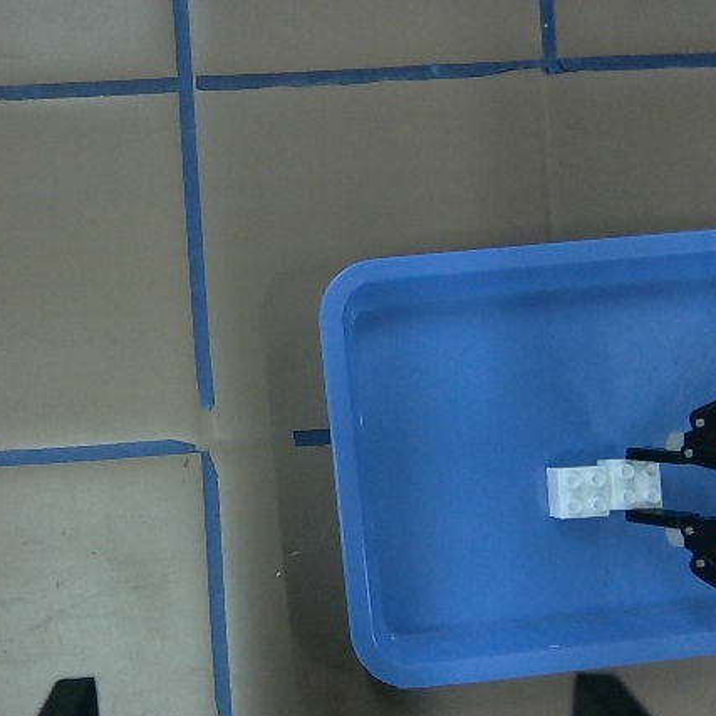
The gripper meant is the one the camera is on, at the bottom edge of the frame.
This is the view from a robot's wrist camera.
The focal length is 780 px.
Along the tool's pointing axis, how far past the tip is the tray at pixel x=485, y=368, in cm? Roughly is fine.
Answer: approximately 36 centimetres
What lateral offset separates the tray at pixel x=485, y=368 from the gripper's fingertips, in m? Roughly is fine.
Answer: right 0.12 metres
